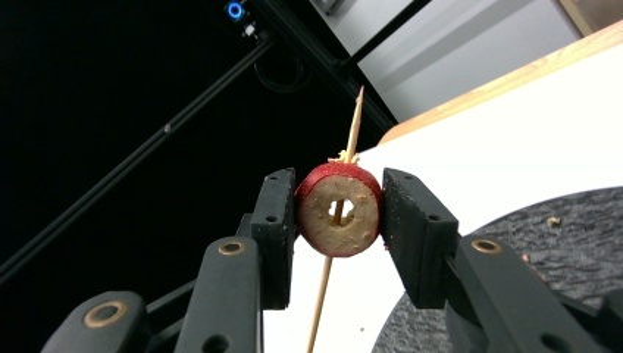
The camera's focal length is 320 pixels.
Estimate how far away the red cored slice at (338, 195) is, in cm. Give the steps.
Real size ≈ 3.0 cm
Endpoints: (338, 162), (338, 256)
Apparent size = 256 − 162 = 94 px
Depth = focal length × real size / apparent size = 320 × 3.0 / 94 = 10.2 cm
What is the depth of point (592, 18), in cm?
114.9
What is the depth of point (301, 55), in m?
1.398
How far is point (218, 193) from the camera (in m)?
1.233
